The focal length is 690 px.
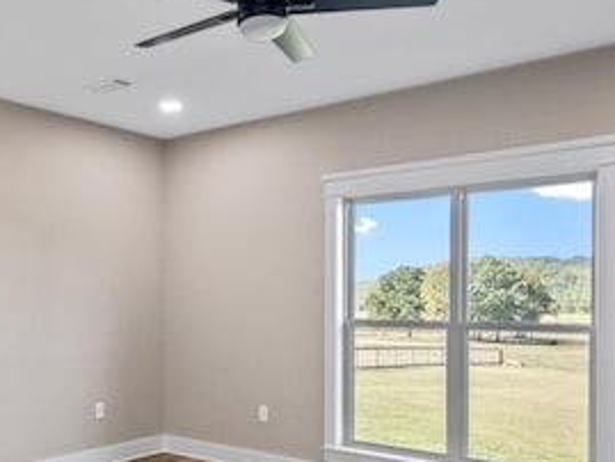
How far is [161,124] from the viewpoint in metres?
5.78

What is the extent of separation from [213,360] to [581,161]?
3048 mm

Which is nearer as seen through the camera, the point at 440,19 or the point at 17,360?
the point at 440,19

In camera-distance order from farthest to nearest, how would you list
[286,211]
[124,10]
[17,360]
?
[286,211] → [17,360] → [124,10]

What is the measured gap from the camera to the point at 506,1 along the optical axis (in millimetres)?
3808

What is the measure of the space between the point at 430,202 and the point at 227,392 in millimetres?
2207

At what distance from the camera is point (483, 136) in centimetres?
490

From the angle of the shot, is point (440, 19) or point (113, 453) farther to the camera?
point (113, 453)

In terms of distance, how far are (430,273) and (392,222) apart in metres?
0.47

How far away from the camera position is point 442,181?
501 centimetres

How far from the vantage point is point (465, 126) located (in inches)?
195

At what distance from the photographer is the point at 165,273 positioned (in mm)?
6183

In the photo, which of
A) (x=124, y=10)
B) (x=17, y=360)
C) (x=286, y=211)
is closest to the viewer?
(x=124, y=10)

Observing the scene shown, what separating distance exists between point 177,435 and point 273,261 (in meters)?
1.83

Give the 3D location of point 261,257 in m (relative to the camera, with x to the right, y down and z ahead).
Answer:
(-0.39, 0.22, 5.69)

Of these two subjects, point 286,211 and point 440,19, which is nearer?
point 440,19

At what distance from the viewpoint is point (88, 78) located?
177 inches

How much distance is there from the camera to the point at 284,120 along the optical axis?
5.69m

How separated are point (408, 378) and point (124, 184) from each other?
2.78 metres

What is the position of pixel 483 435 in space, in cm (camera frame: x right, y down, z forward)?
(112, 137, 482)

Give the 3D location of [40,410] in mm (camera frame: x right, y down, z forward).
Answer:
(-2012, 1354, 4872)

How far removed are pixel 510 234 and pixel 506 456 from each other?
143 centimetres

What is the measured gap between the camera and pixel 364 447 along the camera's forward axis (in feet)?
17.0
